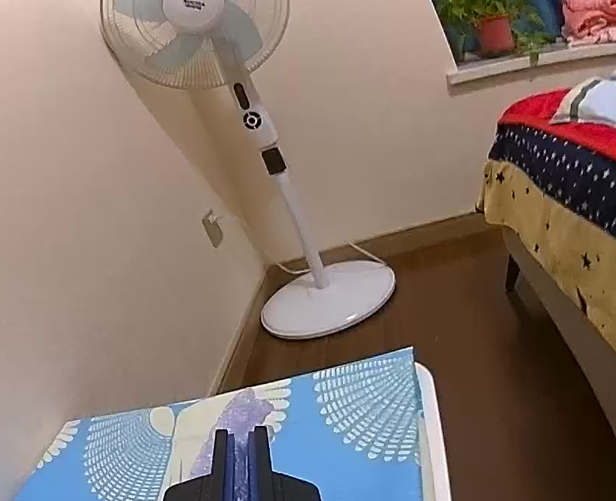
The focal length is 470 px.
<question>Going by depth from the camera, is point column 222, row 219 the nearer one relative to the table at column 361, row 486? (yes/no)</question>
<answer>no</answer>
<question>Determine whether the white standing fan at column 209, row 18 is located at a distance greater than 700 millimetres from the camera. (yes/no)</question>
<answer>yes</answer>
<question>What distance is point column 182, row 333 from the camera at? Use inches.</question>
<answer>~37.0 inches</answer>
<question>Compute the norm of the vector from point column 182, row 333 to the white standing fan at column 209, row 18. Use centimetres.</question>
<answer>~70.0 centimetres</answer>
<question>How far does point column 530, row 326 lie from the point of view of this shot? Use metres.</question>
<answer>~0.978 metres</answer>
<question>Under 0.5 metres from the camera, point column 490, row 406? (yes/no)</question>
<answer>no</answer>
